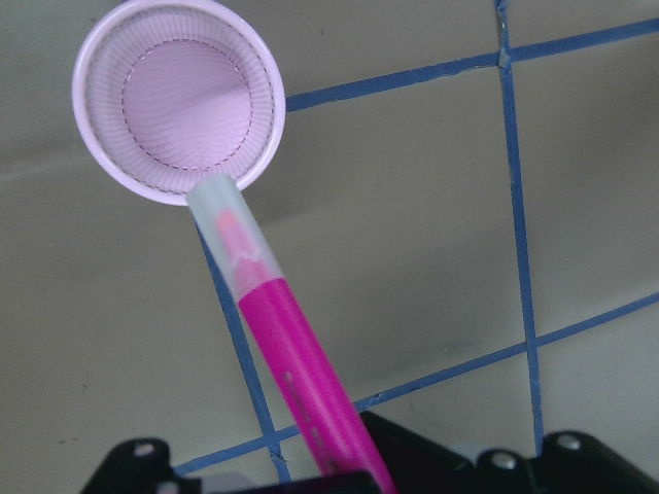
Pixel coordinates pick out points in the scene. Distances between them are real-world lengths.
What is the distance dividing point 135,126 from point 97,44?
0.097 m

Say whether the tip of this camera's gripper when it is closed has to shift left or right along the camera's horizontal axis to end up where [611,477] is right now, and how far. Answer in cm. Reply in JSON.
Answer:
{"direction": "right", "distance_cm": 4.8}

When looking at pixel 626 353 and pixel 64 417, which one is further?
pixel 626 353

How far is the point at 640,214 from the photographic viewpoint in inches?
16.46

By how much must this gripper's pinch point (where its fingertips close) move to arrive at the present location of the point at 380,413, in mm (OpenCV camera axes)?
(29, 82, 242)

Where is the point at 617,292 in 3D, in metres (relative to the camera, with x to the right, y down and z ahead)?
(0.261, 0.042, 0.436)

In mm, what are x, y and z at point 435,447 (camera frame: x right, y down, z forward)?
(26, 50, 120)

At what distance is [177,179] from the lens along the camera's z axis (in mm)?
266

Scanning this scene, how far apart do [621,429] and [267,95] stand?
493mm

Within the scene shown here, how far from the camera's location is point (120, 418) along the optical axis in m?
0.346

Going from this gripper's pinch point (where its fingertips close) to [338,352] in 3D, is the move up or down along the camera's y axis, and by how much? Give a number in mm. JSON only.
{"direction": "down", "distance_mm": 26}

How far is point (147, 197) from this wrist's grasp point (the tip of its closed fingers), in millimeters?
135

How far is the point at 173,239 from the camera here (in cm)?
32.0

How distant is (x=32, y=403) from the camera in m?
0.326

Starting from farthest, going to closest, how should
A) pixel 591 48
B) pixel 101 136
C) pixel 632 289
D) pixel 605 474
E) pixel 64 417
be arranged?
pixel 632 289 → pixel 591 48 → pixel 64 417 → pixel 101 136 → pixel 605 474

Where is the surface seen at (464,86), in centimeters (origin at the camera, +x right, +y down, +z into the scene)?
(9.6, -11.5, 34.4)

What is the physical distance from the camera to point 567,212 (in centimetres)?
39.7

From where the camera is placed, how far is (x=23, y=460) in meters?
0.336

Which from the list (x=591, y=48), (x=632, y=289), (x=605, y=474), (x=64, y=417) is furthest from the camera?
(x=632, y=289)

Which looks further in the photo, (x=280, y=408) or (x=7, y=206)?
(x=280, y=408)

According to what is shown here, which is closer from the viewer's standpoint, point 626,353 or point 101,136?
point 101,136

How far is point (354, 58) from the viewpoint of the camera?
1.044 ft

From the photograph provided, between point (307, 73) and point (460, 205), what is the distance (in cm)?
15.2

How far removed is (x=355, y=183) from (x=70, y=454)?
0.283 meters

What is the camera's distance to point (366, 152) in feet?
1.110

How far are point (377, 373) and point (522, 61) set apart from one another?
0.264 meters

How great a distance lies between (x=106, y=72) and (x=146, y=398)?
0.749 feet
